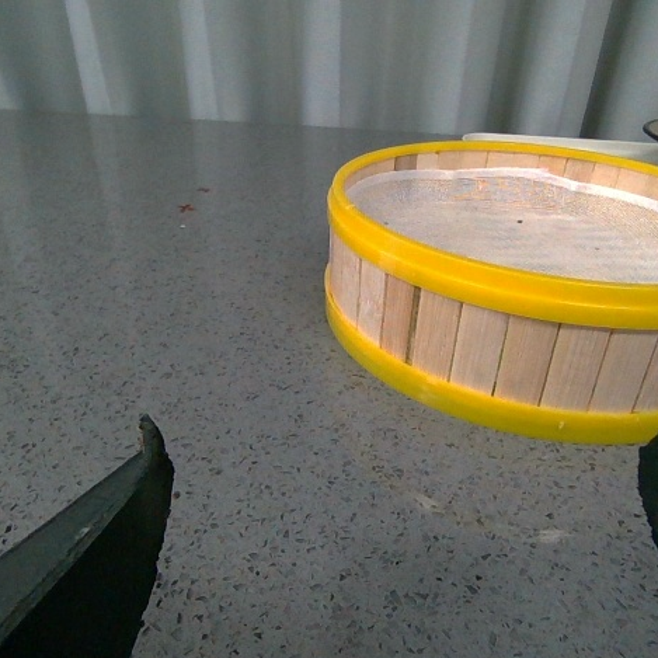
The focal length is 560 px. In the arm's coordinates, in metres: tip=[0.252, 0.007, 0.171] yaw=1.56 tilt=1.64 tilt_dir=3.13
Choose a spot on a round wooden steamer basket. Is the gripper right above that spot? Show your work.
Round wooden steamer basket: pixel (521, 351)
Spot straight below the gripper: below the image
Gap right in the image ≈ 0.055 m
Gap up in the image ≈ 0.101 m
Image right, in the arm's axes = (cos(yaw), sin(yaw)) = (cos(1.56), sin(1.56)) = (0.011, 1.000)
Image up, in the arm's axes = (-sin(yaw), cos(yaw)) = (-1.000, 0.011)
Move = gap right * image right + gap up * image up = 0.055 * (0.011, 1.000) + 0.101 * (-1.000, 0.011) = (-0.100, 0.056) m
New position = tip + move = (0.252, 0.007) + (-0.100, 0.056) = (0.152, 0.063) m
Distance to move = sqrt((-0.100)^2 + 0.056^2) = 0.115 m
Lined up (within 0.02 m)? 0.115 >= 0.02, so no
